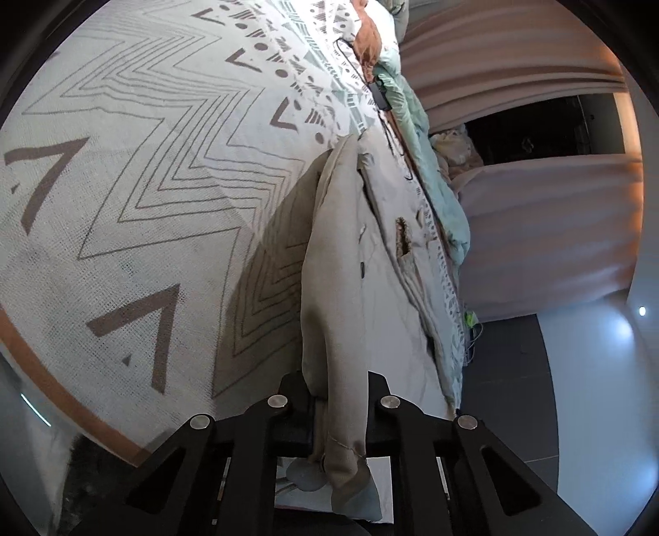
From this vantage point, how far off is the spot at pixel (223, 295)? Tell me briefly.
That's 11.8 cm.
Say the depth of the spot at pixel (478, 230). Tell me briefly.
Around 158.8 cm.
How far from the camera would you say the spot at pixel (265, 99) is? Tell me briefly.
Close to 16.8 cm.
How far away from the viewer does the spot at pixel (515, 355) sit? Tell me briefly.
It's about 172.6 cm away.
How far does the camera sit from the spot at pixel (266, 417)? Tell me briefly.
Somewhere near 6.7 cm.
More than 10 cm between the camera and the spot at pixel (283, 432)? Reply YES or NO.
NO
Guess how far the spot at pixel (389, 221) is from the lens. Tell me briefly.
It's about 41.2 cm away.
